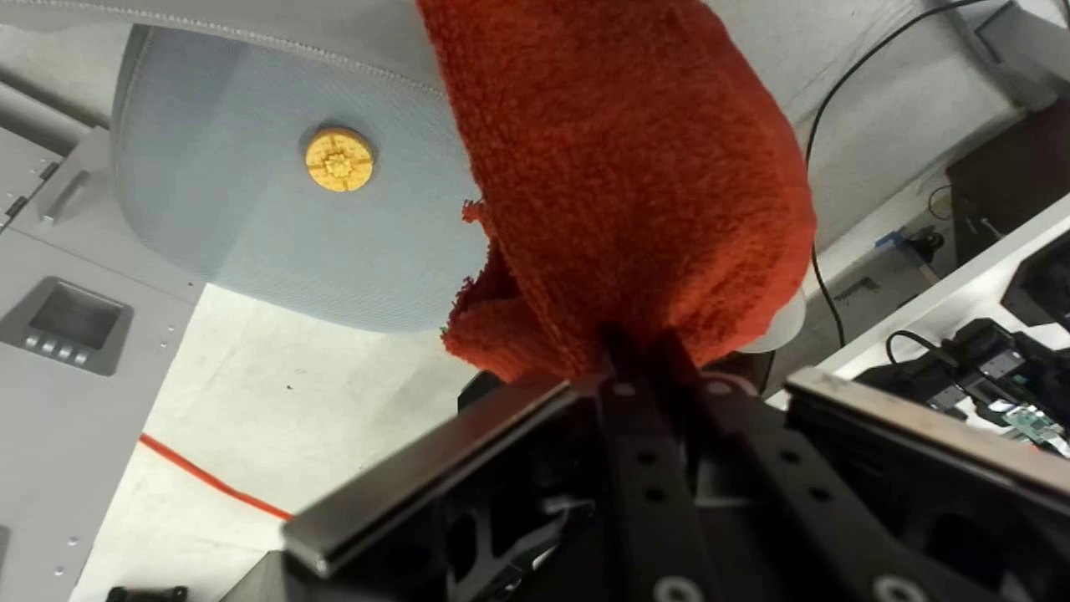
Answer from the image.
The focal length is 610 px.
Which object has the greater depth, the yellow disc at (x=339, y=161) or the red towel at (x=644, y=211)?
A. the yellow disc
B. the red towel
A. the yellow disc
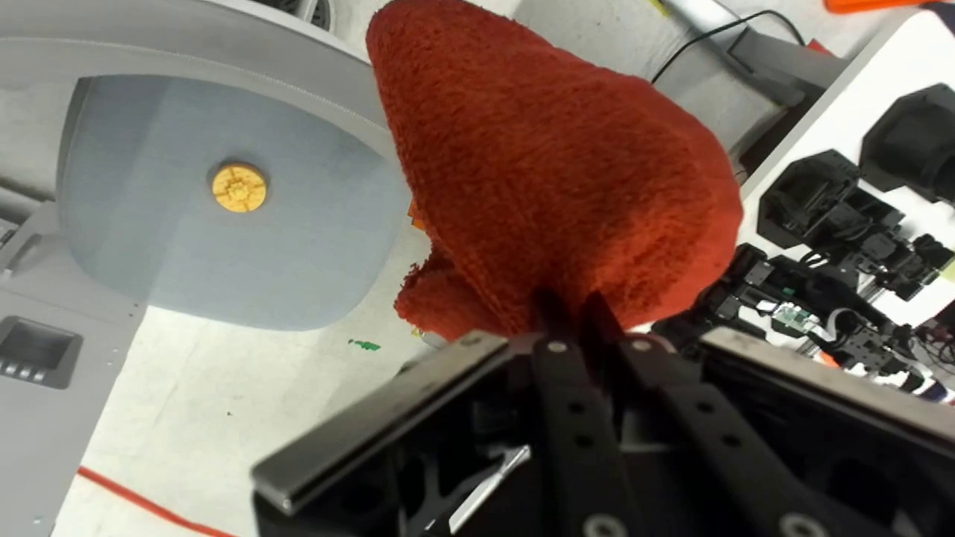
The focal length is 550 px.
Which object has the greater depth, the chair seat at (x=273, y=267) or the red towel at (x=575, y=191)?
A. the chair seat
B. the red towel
A. the chair seat
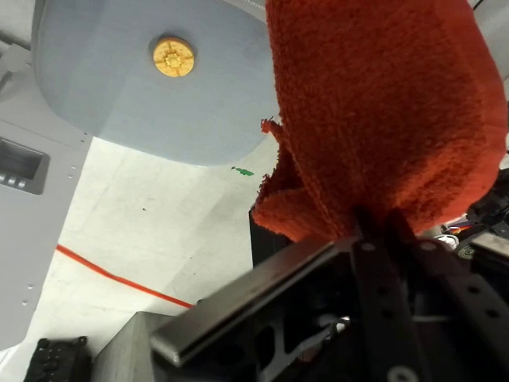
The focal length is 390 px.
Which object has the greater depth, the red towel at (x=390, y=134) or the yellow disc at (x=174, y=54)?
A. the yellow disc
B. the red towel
A. the yellow disc
